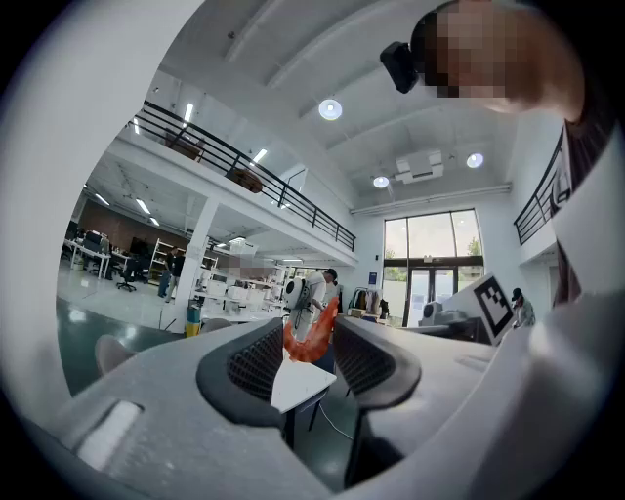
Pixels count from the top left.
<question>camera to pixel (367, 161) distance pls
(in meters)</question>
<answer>4.854 meters</answer>
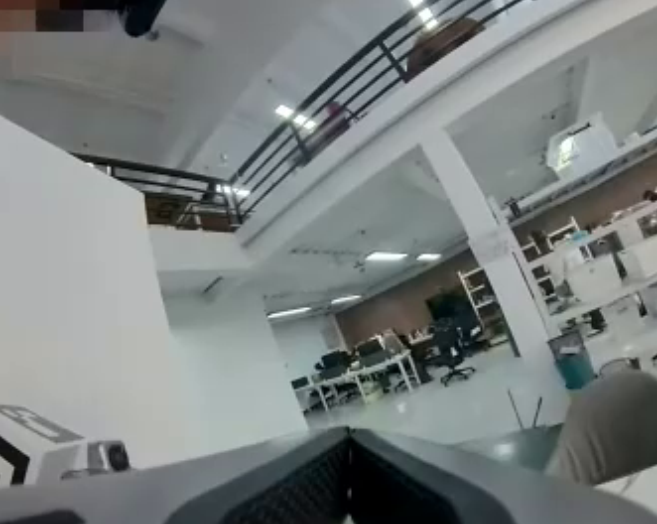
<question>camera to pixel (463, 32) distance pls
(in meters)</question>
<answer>2.253 meters</answer>
